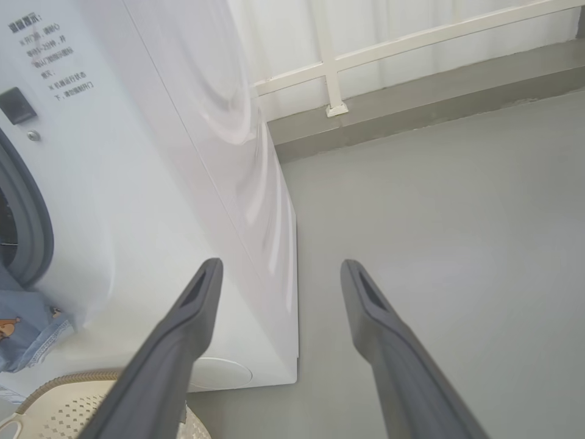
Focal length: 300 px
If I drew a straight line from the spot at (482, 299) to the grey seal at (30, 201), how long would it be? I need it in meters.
Somewhere around 0.635 m.
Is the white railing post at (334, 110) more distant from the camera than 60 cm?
yep
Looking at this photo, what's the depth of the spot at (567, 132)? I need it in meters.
Roughly 0.820 m.
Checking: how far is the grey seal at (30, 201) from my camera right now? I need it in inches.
Approximately 10.0 in.
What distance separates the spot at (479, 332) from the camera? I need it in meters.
0.467 m, roughly.
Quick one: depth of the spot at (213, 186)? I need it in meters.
Close to 0.287 m.
